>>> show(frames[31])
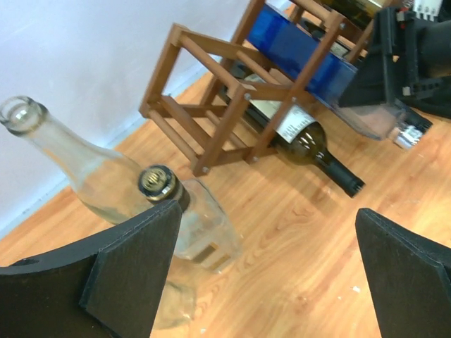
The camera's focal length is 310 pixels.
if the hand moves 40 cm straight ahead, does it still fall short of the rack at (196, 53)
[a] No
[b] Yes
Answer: [a] No
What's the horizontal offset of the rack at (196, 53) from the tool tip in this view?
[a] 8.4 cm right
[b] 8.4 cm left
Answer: [b] 8.4 cm left
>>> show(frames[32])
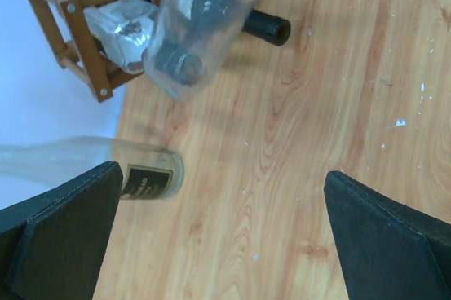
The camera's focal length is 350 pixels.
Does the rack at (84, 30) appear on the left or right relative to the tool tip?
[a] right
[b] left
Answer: [b] left
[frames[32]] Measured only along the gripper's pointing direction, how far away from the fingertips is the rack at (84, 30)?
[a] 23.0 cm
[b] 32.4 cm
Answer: [a] 23.0 cm
